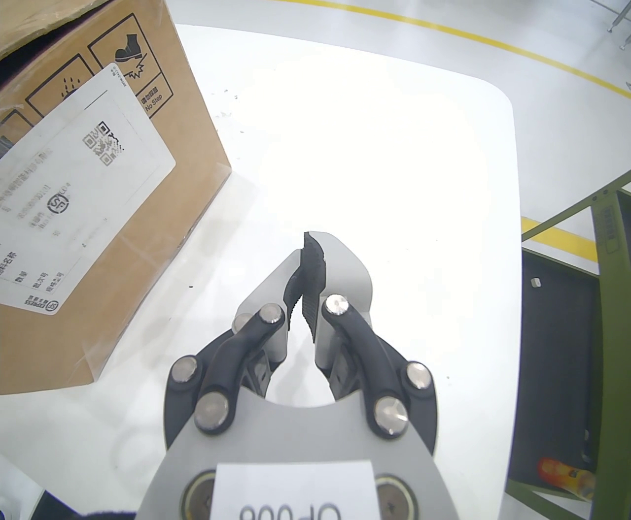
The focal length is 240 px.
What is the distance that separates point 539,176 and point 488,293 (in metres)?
1.310

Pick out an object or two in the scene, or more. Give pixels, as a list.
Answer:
- green metal rack (605,295)

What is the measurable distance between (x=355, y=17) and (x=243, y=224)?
208.4 cm

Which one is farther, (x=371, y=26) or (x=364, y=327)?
(x=371, y=26)

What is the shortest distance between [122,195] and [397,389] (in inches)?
7.29

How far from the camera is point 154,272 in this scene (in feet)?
0.685

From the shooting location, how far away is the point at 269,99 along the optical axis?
304 millimetres

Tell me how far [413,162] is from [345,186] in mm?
88

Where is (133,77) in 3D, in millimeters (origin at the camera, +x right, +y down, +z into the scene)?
(-98, -100, 129)

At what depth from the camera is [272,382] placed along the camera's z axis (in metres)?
0.187

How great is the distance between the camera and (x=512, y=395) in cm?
17.7

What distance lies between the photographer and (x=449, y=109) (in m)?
0.295

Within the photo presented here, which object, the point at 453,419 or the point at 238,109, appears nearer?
the point at 453,419

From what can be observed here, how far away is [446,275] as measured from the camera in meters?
0.216

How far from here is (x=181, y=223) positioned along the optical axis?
21.7cm

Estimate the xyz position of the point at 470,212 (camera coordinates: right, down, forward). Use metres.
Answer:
(0.173, -0.041, 0.240)

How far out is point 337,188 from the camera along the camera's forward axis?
25.2 cm

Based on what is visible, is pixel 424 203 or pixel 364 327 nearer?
pixel 364 327
